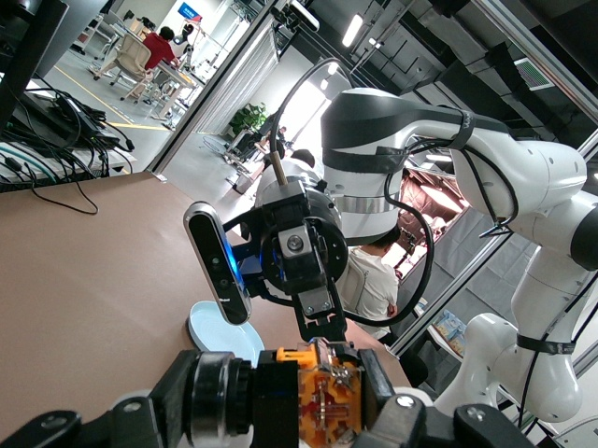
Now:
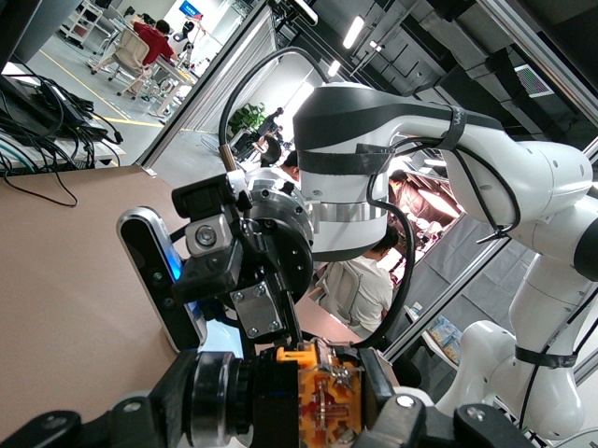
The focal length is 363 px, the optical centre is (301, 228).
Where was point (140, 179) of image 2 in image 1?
[152, 185]
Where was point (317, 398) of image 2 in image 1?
moved
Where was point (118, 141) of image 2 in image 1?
[129, 149]
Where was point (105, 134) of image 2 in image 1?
[117, 143]
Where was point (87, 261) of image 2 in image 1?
[111, 266]
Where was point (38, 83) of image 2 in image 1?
[54, 96]
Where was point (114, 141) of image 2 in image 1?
[126, 149]
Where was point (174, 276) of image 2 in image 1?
moved
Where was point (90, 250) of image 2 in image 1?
[113, 255]
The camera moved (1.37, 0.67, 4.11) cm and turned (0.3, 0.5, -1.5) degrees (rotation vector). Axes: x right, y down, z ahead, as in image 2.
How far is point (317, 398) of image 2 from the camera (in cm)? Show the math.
In image 1: it moved, so can't triangulate
Depth ≈ 13.3 cm
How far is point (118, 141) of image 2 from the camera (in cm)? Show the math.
In image 1: (129, 149)
Lens distortion: small
Corrected for the turn = (129, 149) rotated by (-0.3, -0.5, 1.5) degrees = (127, 146)
Disparity in x = 127 - 118 = 9 px, too small to triangulate
Depth ≈ 118.0 cm
